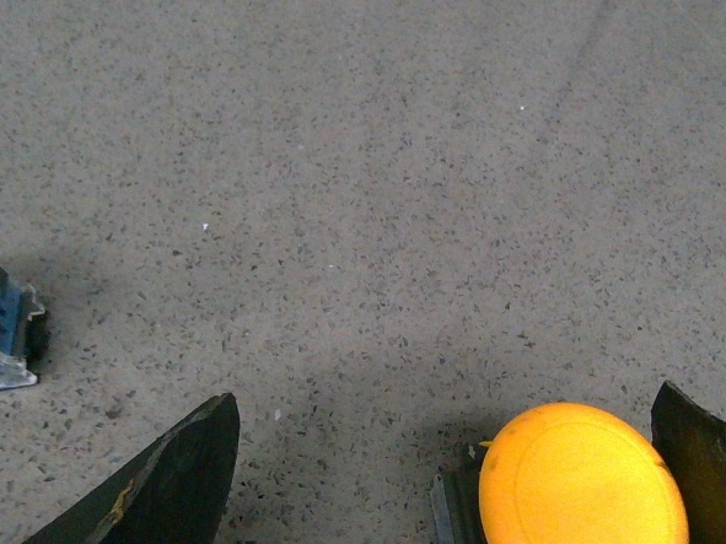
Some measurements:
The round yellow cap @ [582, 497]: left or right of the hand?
right

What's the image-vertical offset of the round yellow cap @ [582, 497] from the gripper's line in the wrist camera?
down 1 mm

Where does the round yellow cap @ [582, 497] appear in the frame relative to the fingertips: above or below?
below

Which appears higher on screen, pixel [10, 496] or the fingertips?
the fingertips

